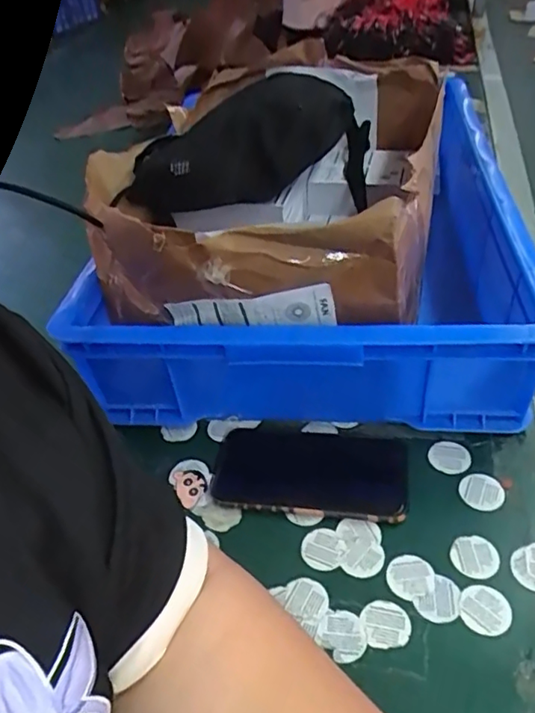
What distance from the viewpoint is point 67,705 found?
0.25 metres

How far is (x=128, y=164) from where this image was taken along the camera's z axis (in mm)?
600

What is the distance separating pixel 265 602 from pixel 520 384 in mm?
261

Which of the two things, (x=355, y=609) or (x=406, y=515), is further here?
(x=406, y=515)

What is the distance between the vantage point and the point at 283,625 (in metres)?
0.33

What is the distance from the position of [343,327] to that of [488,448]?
0.560 feet

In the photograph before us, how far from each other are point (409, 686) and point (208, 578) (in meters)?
0.15

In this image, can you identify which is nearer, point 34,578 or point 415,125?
point 34,578

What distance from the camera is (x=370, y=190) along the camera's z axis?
60.5 centimetres

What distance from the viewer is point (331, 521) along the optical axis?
1.459ft

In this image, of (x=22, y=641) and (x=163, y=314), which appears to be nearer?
(x=22, y=641)

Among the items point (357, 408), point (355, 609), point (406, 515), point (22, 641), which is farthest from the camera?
point (357, 408)

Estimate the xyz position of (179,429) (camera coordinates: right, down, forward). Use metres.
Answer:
(-0.082, 0.068, 0.527)

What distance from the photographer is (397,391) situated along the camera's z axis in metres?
0.47

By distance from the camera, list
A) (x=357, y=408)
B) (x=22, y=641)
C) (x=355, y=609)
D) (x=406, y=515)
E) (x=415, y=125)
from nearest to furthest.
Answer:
(x=22, y=641), (x=355, y=609), (x=406, y=515), (x=357, y=408), (x=415, y=125)

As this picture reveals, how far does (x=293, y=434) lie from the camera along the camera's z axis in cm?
50.3

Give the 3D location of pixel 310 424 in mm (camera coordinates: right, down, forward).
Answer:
(39, 62, 513)

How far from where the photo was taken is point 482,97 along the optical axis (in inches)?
33.55

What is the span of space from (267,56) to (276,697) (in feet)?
6.30

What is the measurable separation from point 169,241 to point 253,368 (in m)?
0.12

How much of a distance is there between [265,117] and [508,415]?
14.25 inches

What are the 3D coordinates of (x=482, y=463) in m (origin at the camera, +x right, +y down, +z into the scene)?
(0.180, 0.090, 0.474)

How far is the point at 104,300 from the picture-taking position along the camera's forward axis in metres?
0.51
